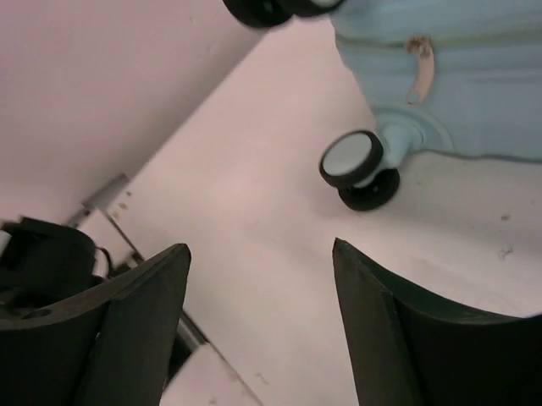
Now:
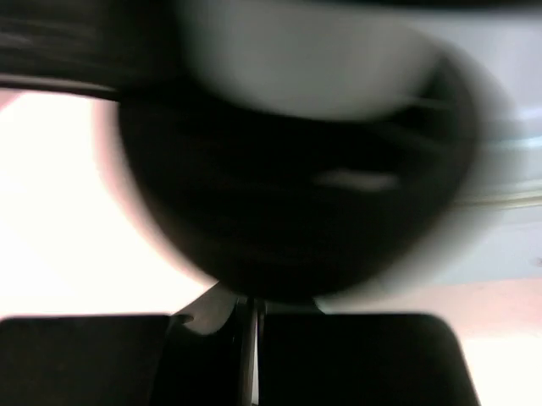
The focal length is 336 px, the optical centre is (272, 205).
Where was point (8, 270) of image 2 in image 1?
[229, 245]
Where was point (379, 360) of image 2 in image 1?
on the gripper
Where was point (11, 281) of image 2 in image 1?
[234, 255]
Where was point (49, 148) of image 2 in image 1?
[247, 138]
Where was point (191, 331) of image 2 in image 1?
on the gripper
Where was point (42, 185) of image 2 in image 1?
[247, 171]
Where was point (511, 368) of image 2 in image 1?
out of view
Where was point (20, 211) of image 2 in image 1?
[231, 193]
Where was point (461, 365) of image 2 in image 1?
on the gripper
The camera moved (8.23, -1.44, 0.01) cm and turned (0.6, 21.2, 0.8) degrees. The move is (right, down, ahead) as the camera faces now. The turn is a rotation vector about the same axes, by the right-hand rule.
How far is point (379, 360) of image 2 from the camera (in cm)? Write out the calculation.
In image 1: it moves with the camera, so can't triangulate
Estimated depth ≈ 3.0 cm
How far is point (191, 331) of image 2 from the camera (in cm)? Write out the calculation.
In image 1: it moves with the camera, so can't triangulate
Estimated depth ≈ 4.0 cm
